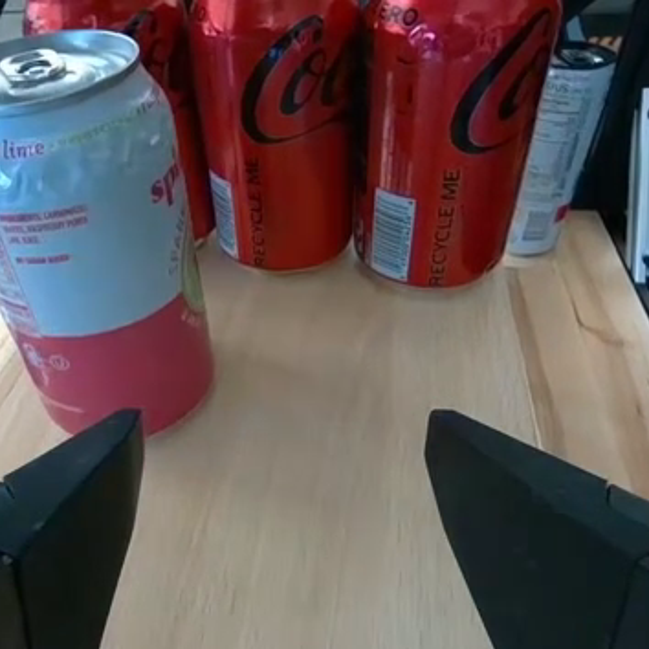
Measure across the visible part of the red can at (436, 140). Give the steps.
Actual span ~ 5.9 cm
Opposite edges: (366, 137), (529, 145)
Span in pixels = sqrt((529 - 366)**2 + (145 - 137)**2) = 163 px
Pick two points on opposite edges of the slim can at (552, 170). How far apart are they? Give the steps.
Actual span ~ 16.1 cm
Opposite edges: (528, 256), (588, 45)
Span in pixels = sqrt((588 - 528)**2 + (256 - 45)**2) = 219 px
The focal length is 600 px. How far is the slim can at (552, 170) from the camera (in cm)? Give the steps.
Distance = focal length * actual span / span in pixels = 600 * 16.1 / 219 = 44.1 cm
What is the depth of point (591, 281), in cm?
47.4
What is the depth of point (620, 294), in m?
0.46
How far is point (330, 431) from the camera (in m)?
0.21
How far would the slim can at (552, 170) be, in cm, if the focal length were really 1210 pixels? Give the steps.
Distance = focal length * actual span / span in pixels = 1210 * 16.1 / 219 = 89.0 cm
